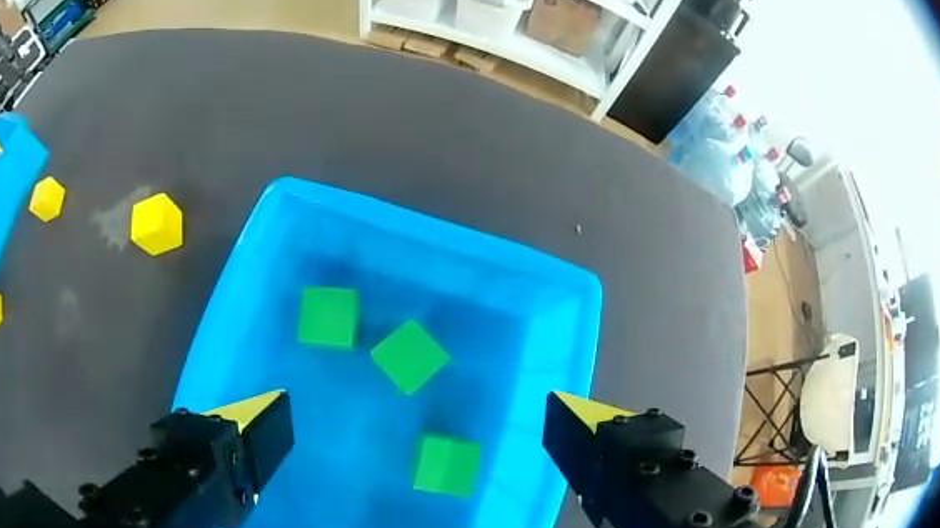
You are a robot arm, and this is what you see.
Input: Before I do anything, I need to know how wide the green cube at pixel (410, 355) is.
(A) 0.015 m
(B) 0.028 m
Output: B
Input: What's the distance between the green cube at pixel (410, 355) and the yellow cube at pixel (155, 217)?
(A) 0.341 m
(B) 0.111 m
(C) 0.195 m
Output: C
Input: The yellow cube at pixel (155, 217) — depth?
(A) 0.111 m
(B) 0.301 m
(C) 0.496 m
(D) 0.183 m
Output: D
